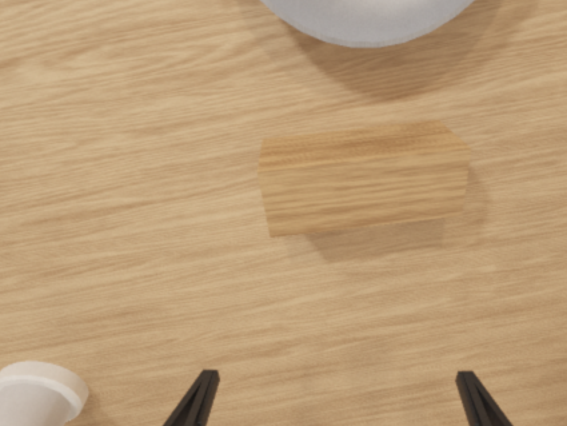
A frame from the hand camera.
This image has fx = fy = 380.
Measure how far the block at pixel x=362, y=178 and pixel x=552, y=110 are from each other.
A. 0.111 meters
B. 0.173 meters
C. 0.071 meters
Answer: B
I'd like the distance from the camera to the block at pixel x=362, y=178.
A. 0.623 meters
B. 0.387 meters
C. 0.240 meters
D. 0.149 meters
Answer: C
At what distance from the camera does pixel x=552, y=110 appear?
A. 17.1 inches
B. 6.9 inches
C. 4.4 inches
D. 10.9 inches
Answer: D
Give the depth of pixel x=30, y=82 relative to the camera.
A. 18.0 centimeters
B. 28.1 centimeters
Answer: B
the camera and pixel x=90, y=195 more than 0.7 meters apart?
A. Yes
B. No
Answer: B
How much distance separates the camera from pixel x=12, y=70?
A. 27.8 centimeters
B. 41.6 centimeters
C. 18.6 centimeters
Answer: A
